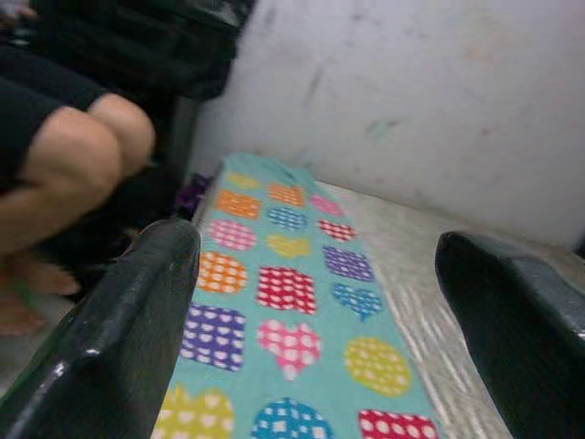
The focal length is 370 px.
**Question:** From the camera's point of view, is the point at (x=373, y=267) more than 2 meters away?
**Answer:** no

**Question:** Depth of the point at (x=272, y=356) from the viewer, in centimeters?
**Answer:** 61.3 centimeters, roughly.

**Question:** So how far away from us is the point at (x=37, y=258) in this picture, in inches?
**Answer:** The depth is 34.5 inches.

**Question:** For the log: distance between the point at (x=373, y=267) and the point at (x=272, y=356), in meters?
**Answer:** Roughly 0.471 meters in a straight line.

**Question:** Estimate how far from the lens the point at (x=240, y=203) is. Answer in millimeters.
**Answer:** I'd estimate 1045 millimeters.

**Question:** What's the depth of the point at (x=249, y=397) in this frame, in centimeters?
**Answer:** Roughly 53.3 centimeters from the viewpoint.

